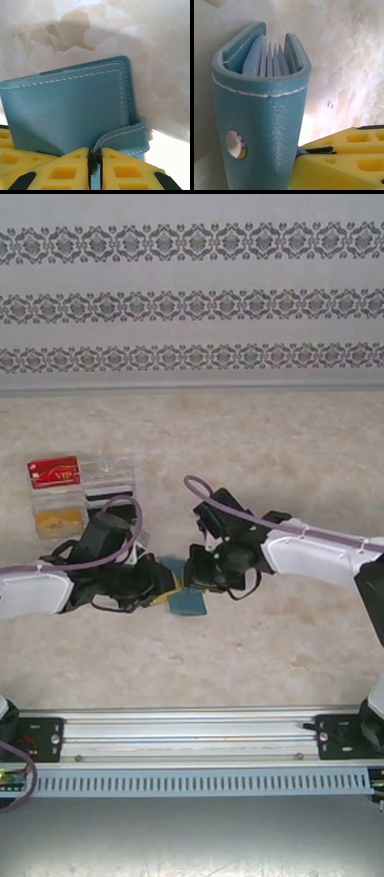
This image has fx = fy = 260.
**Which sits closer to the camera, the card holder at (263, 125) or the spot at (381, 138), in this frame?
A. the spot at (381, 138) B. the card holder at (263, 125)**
B

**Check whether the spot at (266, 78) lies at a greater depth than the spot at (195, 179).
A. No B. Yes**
A

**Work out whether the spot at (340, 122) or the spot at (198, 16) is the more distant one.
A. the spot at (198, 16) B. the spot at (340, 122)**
B

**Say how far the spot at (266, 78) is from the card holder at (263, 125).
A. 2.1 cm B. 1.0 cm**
B

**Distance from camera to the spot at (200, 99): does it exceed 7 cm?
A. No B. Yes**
B

